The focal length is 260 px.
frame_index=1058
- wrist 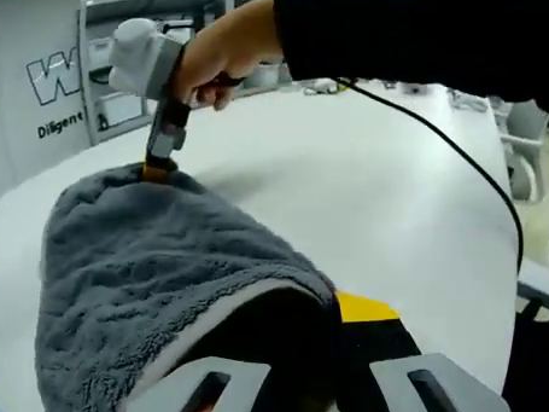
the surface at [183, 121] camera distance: 9 inches
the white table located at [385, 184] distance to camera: 10 inches
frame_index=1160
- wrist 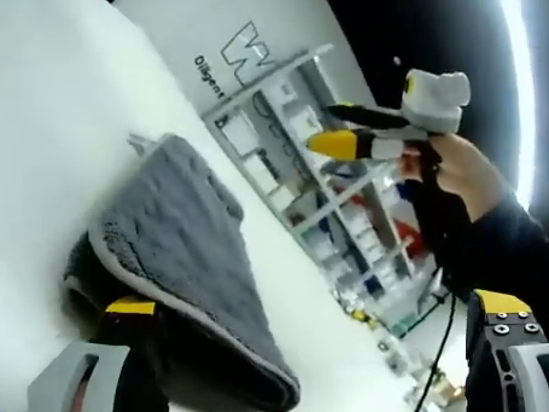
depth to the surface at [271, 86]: 86 inches
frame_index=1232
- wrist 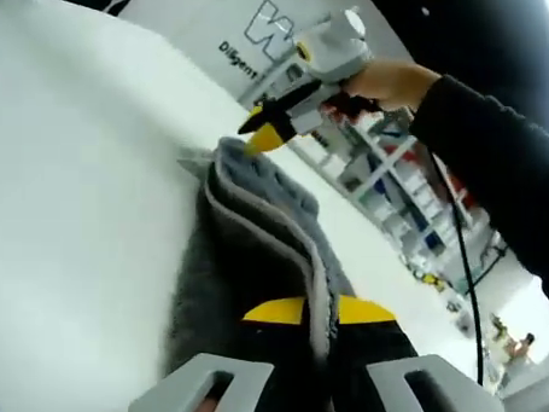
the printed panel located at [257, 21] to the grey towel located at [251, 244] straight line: 106 inches
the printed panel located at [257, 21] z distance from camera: 83 inches
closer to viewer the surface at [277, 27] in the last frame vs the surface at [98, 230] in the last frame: The surface at [98, 230] in the last frame
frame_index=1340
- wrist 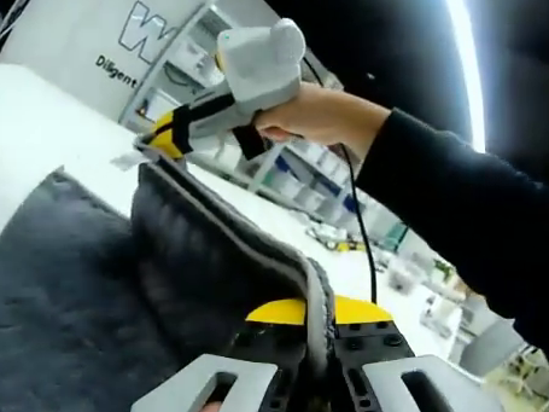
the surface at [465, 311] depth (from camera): 98 inches
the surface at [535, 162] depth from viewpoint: 88 inches
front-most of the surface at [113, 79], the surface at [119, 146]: The surface at [119, 146]
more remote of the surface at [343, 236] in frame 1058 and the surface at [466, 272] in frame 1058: The surface at [343, 236] in frame 1058
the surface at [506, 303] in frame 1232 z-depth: 138 inches
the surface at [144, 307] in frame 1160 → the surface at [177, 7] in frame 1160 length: 109 inches
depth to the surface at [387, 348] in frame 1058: 3 inches
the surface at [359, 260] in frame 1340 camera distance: 47 inches
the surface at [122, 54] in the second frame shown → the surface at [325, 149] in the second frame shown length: 18 inches
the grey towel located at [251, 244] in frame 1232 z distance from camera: 6 inches
